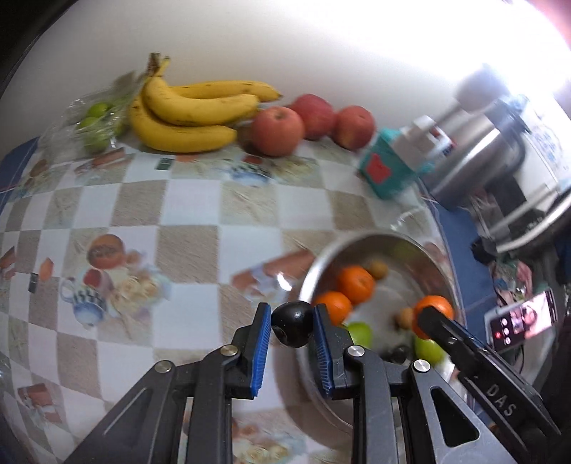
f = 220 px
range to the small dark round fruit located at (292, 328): 5in
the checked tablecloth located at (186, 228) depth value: 8in
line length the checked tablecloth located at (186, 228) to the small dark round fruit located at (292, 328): 6in
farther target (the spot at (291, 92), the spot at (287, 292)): The spot at (291, 92)
